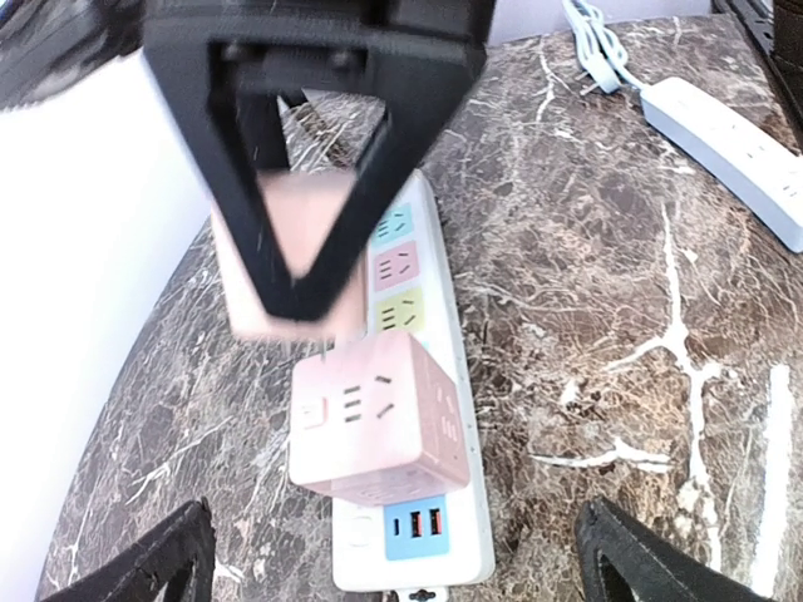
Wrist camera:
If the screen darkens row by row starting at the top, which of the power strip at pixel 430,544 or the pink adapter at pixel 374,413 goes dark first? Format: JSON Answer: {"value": "the pink adapter"}
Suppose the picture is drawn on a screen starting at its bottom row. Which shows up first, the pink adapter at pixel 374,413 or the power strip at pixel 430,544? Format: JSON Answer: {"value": "the power strip"}
